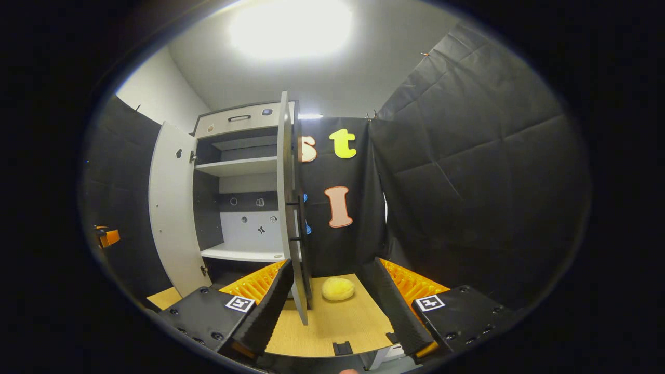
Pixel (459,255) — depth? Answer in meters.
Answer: 0.407 meters
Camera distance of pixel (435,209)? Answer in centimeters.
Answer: 52.7 centimeters
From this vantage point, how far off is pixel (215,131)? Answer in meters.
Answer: 0.491 meters
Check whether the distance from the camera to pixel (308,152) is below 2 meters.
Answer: Yes
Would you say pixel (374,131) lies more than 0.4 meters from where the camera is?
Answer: Yes
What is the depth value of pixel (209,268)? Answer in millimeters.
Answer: 450 millimeters
